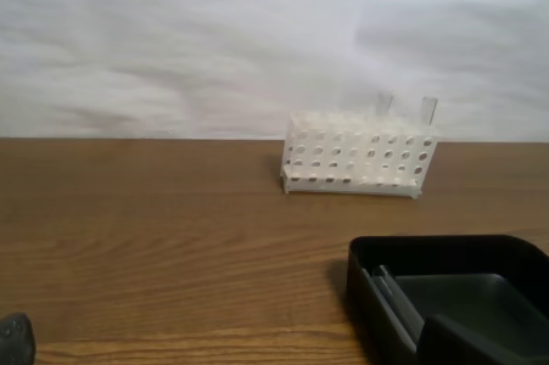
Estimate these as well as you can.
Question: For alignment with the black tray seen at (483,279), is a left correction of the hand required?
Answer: nope

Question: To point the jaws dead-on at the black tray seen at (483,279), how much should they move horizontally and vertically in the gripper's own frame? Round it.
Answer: right by 25 centimetres, down by 17 centimetres

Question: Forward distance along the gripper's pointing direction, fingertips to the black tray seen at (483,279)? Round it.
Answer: 24 centimetres

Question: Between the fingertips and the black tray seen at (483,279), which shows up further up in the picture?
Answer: the black tray seen at (483,279)

